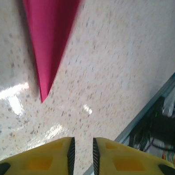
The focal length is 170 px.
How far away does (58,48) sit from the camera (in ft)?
0.47

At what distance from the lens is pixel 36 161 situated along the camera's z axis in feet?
0.23

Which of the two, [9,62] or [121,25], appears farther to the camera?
[121,25]

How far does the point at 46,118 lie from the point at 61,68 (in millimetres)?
47

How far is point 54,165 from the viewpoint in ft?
0.20

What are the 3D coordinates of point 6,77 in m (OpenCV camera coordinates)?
(-0.055, -0.007, 0.113)

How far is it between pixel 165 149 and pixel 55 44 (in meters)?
0.39

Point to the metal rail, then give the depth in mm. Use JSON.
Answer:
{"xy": [138, 118], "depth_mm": 374}

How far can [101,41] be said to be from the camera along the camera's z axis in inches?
7.45

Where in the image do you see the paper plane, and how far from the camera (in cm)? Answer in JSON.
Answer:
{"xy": [51, 25], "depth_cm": 13.0}

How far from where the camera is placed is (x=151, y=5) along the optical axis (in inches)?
10.87

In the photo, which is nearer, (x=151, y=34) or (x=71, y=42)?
(x=71, y=42)

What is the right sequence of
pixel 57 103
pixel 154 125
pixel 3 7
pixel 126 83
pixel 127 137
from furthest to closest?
pixel 154 125, pixel 127 137, pixel 126 83, pixel 57 103, pixel 3 7

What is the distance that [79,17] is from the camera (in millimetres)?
153

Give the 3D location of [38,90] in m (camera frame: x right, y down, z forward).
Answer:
(-0.040, 0.002, 0.137)

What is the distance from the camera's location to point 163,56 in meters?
0.40

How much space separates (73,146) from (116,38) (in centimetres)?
16.4

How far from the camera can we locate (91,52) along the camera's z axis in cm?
18.0
